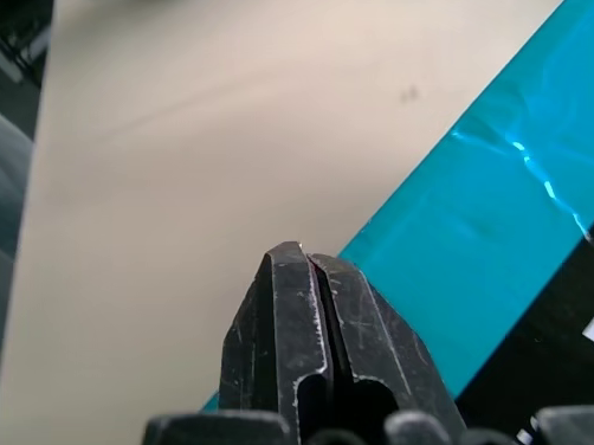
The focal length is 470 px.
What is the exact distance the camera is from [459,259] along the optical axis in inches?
3.91

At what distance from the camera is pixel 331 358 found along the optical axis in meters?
0.065

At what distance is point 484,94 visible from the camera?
11.5 centimetres

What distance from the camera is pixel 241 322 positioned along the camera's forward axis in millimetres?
75

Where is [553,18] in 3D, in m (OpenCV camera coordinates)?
(0.063, -0.050, 0.120)

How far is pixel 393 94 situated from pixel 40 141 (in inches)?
11.62

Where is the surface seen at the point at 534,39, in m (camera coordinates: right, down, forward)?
(0.057, -0.044, 0.118)

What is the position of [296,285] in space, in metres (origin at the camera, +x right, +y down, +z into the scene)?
(0.000, 0.010, 0.074)

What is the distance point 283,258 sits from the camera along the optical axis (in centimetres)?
8.1

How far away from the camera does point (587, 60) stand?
0.113m

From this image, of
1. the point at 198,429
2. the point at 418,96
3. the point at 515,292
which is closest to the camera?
the point at 198,429

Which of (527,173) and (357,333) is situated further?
(527,173)

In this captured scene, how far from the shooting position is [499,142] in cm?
10.8

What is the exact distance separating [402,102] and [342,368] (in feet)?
0.700

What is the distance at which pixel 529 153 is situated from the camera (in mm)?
108

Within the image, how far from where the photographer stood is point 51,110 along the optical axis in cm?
41.1

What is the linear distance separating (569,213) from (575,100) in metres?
0.028

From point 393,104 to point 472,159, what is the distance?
15.7 centimetres

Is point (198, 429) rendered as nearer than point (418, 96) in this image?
Yes

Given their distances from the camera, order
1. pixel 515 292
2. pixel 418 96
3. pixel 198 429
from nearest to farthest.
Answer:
1. pixel 198 429
2. pixel 515 292
3. pixel 418 96

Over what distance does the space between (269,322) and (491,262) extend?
5.5 cm

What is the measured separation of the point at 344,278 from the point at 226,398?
0.027 m

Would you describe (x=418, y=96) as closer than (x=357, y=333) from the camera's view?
No
